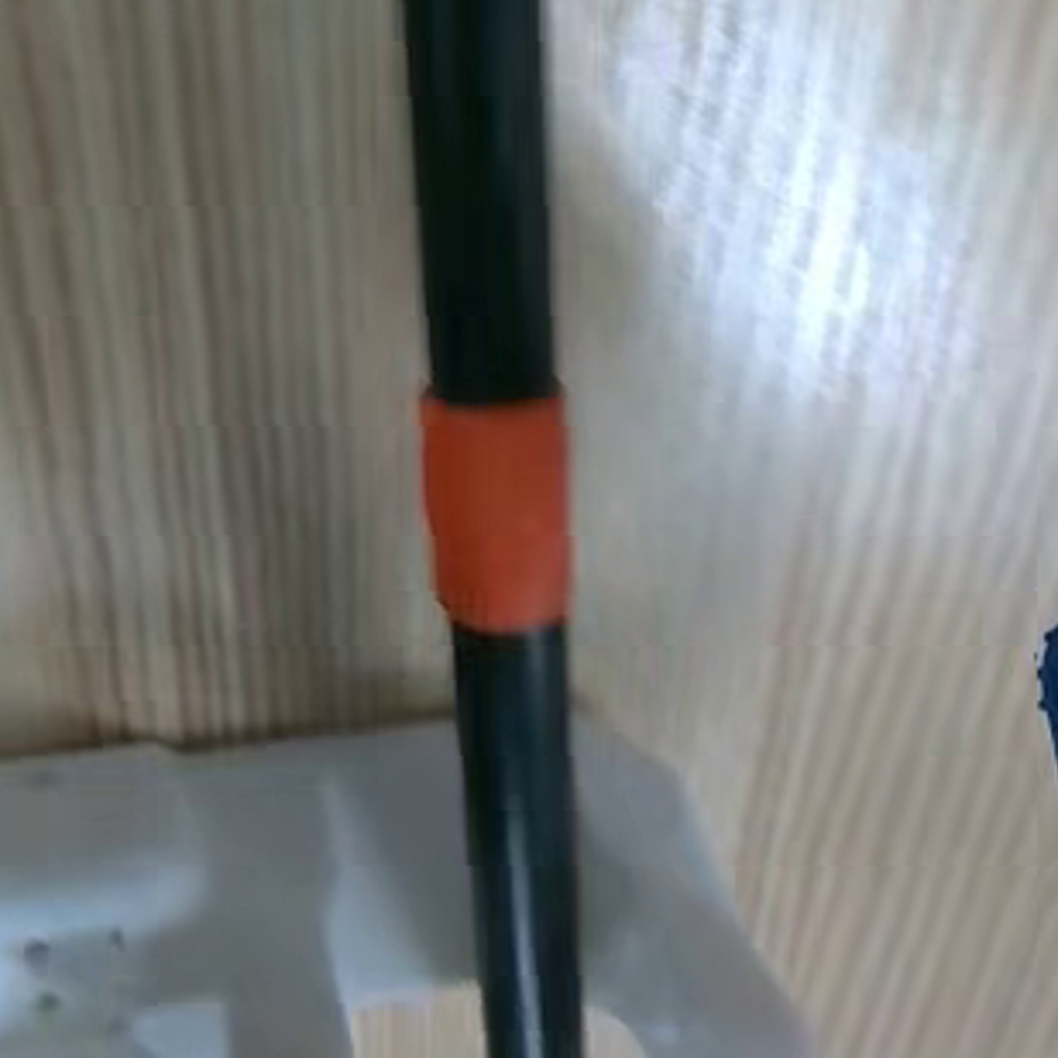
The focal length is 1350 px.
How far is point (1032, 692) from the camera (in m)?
0.20
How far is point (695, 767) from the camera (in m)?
0.18
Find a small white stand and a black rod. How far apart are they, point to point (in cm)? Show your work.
Small white stand: pixel (290, 953), depth ≈ 13.6 cm
Black rod: pixel (475, 283), depth ≈ 10.7 cm
Offset across the image ≈ 6.5 cm
Depth offset = 13.6 − 10.7 = 2.9 cm
Distance = √(offset across the image² + depth offset²) = √(6.5² + 2.9²) = 7.1 cm
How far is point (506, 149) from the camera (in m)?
0.10
